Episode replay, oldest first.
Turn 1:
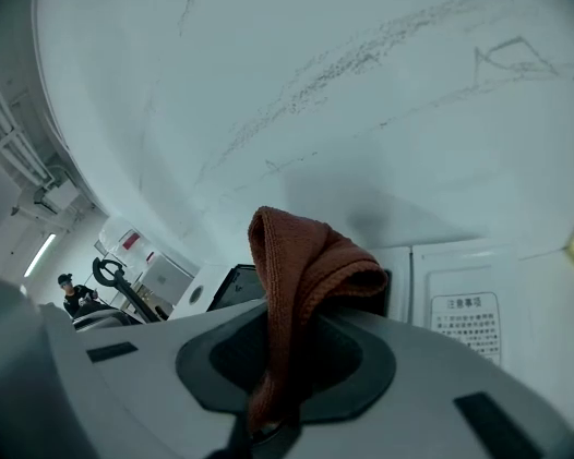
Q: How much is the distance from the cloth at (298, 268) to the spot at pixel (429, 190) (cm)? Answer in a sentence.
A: The cloth at (298, 268) and the spot at pixel (429, 190) are 10.0 cm apart.
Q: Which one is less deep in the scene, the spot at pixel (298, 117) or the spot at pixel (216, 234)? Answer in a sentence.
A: Between the spot at pixel (298, 117) and the spot at pixel (216, 234), the one that comes first in depth is the spot at pixel (298, 117).
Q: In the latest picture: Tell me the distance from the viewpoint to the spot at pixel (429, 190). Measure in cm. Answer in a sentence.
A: From where the picture was taken, the spot at pixel (429, 190) is about 8.7 cm away.
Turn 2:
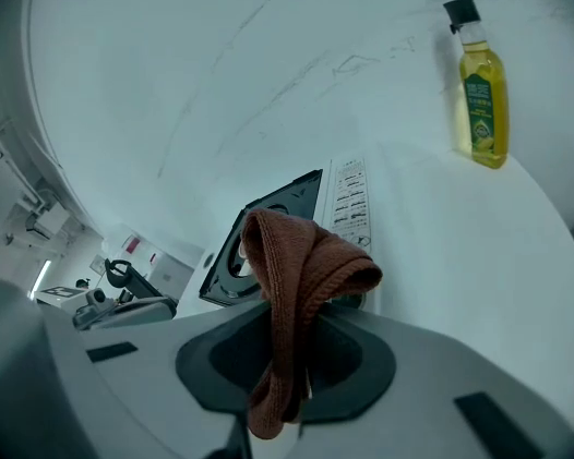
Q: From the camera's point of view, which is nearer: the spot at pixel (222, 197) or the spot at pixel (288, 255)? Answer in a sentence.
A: For the spot at pixel (222, 197) versus the spot at pixel (288, 255), closer to the camera is the spot at pixel (288, 255).
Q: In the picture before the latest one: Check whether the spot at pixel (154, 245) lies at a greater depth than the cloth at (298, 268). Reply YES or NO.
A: YES
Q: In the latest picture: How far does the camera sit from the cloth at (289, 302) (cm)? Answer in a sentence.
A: The cloth at (289, 302) lies at roughly 8.2 cm from the camera.
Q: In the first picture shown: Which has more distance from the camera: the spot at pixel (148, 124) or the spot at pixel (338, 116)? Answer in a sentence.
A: Ranking the spot at pixel (338, 116) and the spot at pixel (148, 124) by depth, the farther comes out as the spot at pixel (148, 124).
